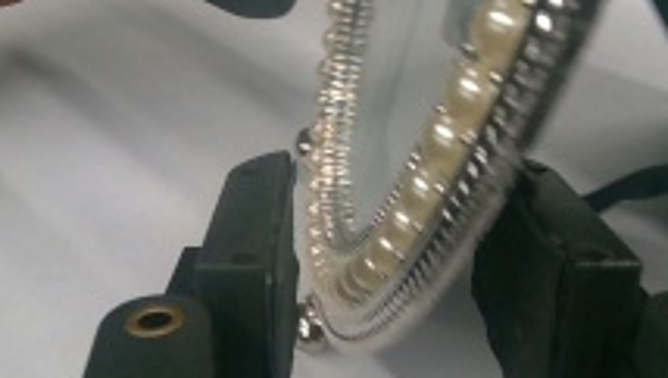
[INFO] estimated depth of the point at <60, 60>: 24.5 cm
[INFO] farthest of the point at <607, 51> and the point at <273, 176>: The point at <607, 51>
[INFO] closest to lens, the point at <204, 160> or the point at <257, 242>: The point at <257, 242>
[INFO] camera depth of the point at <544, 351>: 7.7 cm
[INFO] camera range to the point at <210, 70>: 23.0 cm
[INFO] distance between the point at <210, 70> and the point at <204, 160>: 4.0 cm
